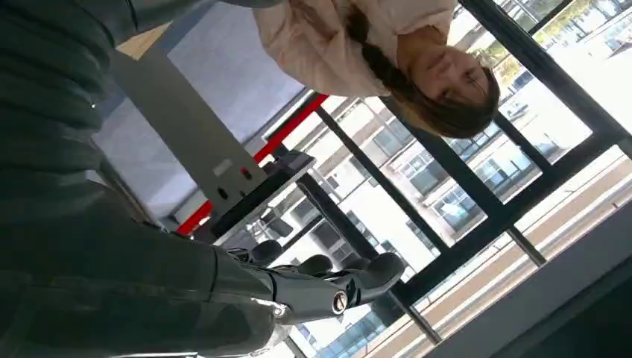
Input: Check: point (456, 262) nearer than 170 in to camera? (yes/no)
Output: Yes.
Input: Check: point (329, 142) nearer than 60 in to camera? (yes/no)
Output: No.
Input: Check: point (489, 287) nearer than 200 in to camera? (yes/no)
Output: Yes.
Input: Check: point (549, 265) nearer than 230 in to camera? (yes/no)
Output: Yes.
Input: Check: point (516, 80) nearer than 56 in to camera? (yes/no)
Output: No.
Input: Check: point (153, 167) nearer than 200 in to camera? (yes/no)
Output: Yes.
